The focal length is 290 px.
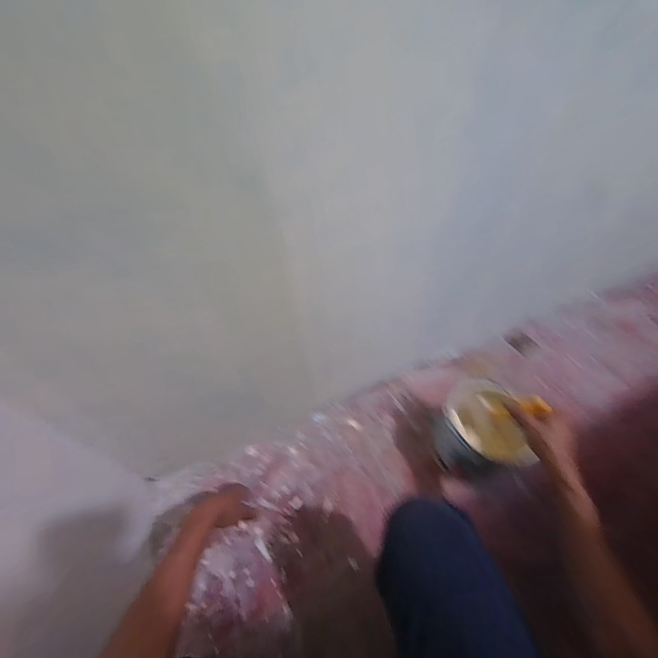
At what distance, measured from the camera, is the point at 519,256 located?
3.379ft

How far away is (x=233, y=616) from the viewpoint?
545 mm

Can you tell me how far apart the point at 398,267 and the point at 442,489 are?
2.053ft

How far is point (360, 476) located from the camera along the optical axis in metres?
0.711

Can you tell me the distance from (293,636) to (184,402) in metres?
0.501

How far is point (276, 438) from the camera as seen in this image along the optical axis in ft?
2.594

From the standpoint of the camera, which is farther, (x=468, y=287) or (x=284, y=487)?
(x=468, y=287)

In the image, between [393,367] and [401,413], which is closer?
[401,413]

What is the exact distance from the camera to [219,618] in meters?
0.546

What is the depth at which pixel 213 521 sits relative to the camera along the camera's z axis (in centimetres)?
41.6

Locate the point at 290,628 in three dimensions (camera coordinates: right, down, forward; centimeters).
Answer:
(-7.3, 55.9, 53.4)

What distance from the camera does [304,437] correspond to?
802mm

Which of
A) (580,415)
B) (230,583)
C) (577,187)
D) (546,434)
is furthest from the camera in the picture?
(577,187)

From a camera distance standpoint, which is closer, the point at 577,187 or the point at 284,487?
the point at 284,487

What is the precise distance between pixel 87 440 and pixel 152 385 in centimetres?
13.9

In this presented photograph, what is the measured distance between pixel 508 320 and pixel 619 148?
55.2 cm

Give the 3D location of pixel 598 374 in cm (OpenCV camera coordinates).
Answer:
(81.7, 13.8, 86.6)

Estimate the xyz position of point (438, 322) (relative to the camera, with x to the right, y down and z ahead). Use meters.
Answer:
(0.361, -0.021, 0.940)

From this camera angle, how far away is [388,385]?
0.875m

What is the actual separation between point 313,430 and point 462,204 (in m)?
0.824

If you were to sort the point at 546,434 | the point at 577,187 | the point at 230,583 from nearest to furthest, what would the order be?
the point at 546,434, the point at 230,583, the point at 577,187

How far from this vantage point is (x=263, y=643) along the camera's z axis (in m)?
0.519

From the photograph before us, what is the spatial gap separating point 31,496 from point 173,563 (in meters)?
0.254
